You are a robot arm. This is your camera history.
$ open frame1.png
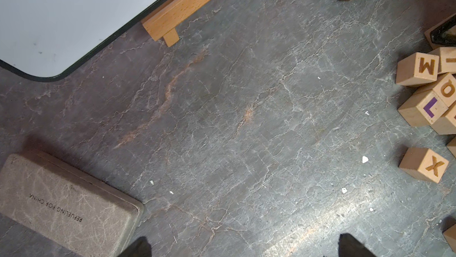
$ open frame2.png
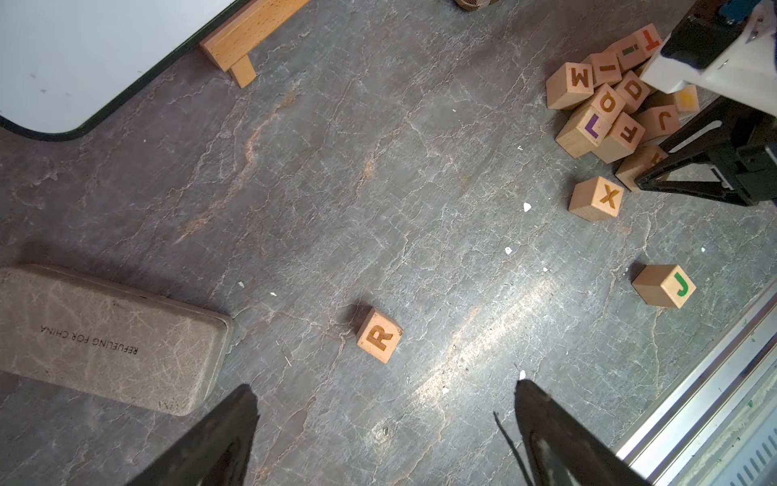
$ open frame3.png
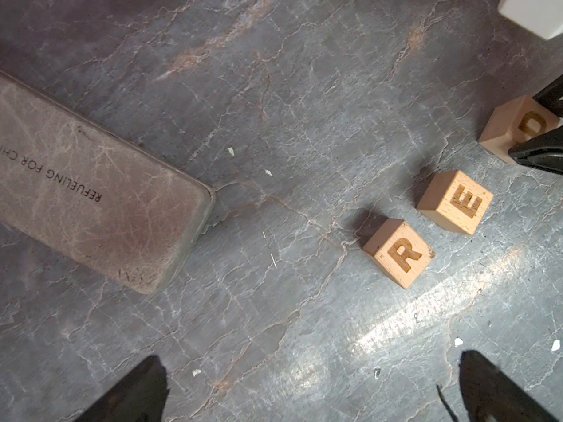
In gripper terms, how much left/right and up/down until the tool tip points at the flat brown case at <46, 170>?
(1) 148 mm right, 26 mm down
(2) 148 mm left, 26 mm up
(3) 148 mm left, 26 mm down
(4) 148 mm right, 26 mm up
(2)
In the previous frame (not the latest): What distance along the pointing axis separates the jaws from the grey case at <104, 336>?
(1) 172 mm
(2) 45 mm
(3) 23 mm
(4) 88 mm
(4)
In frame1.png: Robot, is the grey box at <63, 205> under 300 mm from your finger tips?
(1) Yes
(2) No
(1)
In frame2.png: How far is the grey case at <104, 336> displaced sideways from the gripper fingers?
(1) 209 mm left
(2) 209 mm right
(1)
